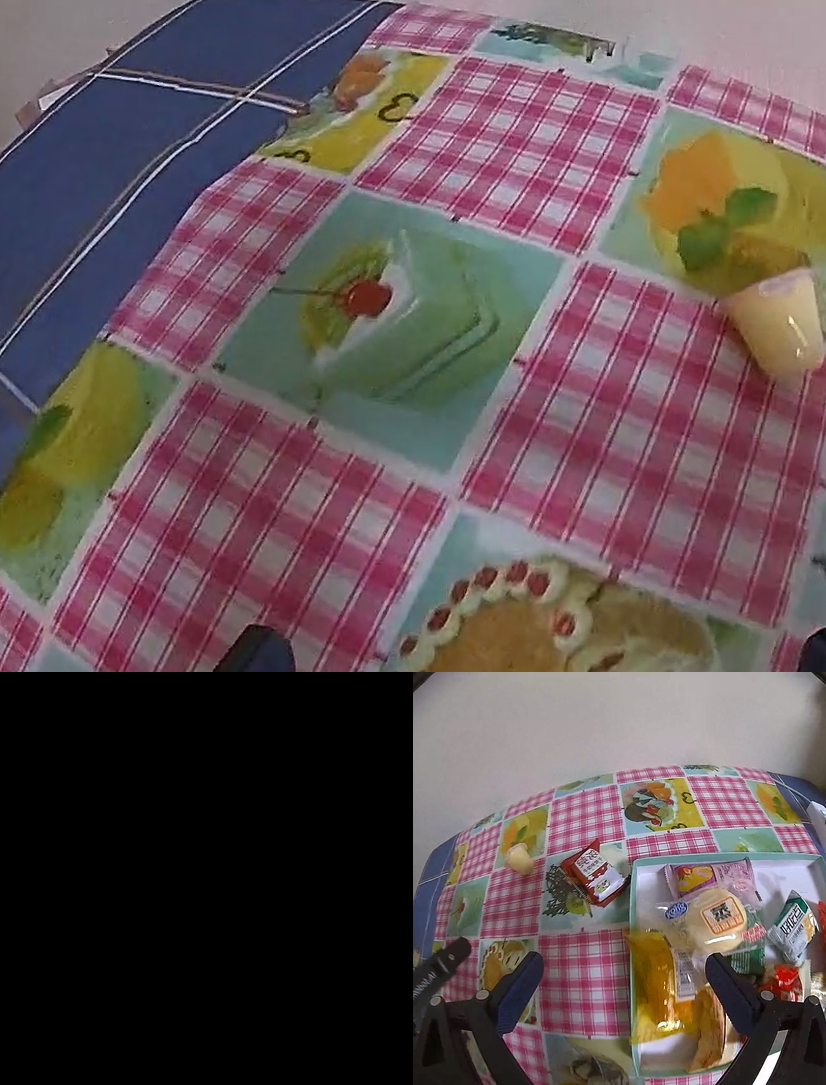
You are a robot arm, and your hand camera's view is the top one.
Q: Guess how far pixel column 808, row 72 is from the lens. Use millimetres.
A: 296
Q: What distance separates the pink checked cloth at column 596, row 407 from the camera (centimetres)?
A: 23.0
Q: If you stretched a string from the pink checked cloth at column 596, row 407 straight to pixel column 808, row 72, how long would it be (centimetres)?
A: 25.1
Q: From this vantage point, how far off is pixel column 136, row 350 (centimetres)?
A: 27.5
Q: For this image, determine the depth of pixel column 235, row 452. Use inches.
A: 9.4
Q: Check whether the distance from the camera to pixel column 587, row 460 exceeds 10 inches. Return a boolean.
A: False
